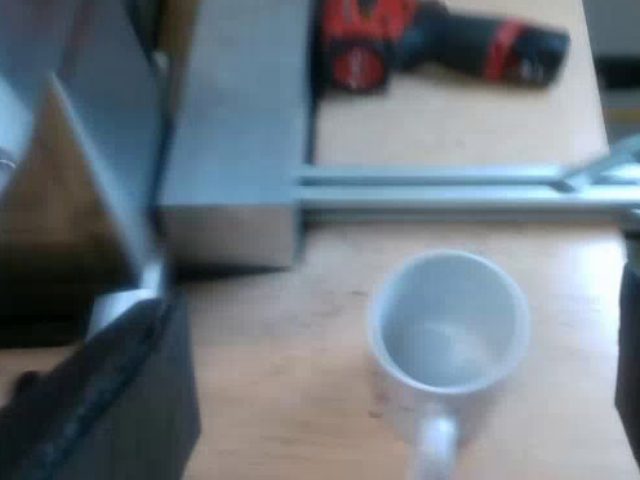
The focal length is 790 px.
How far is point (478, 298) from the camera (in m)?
0.440
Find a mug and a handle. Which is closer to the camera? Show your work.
Mug: at (450, 315), depth ≈ 46.1 cm
Handle: at (439, 429), depth ≈ 38.4 cm
Comparison: 38.4 < 46.1
Closer: handle
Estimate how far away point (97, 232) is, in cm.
41.2
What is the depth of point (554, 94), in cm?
62.0
